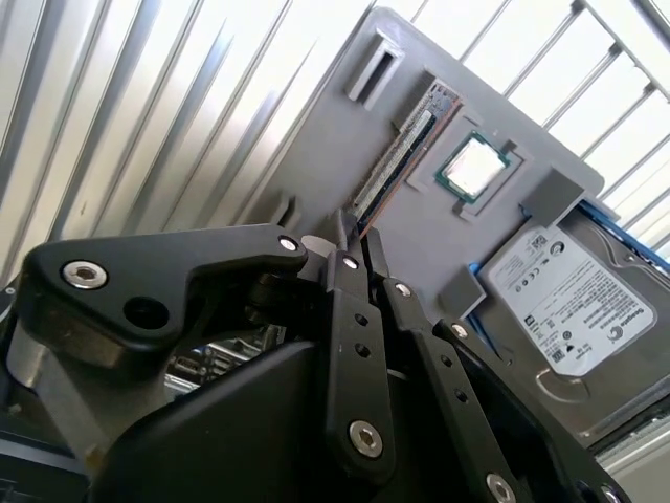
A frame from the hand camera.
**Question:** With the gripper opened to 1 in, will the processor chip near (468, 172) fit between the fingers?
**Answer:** No.

